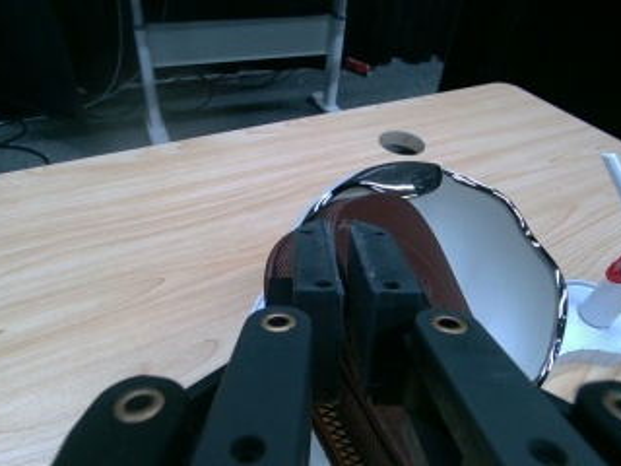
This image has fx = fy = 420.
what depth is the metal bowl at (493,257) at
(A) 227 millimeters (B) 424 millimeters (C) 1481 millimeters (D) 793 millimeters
A
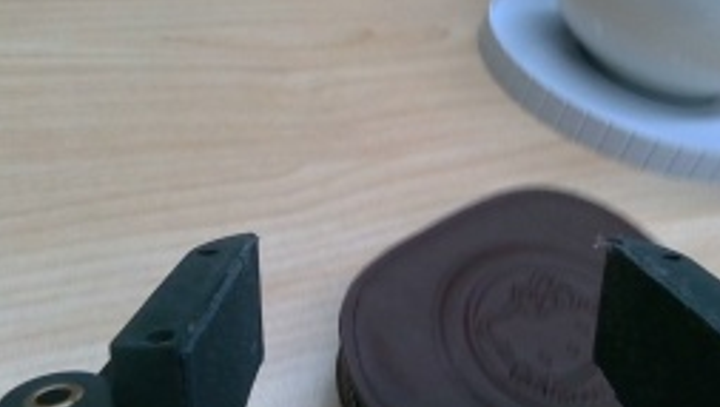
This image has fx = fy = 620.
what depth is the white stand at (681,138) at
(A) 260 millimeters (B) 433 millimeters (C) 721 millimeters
A
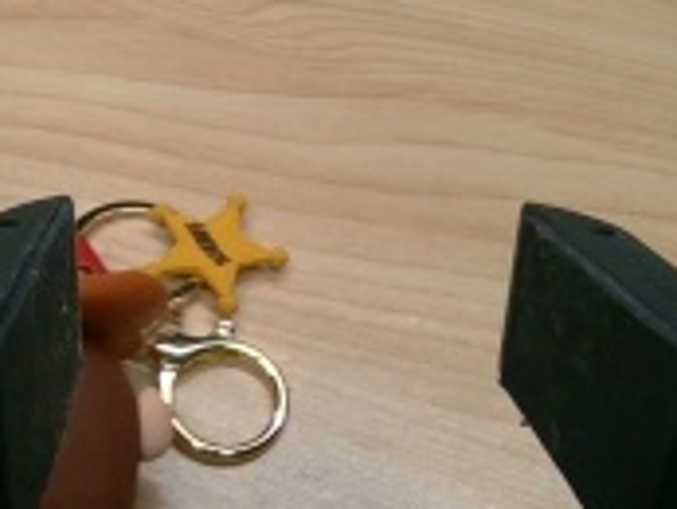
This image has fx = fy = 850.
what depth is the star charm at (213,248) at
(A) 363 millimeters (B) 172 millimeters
B
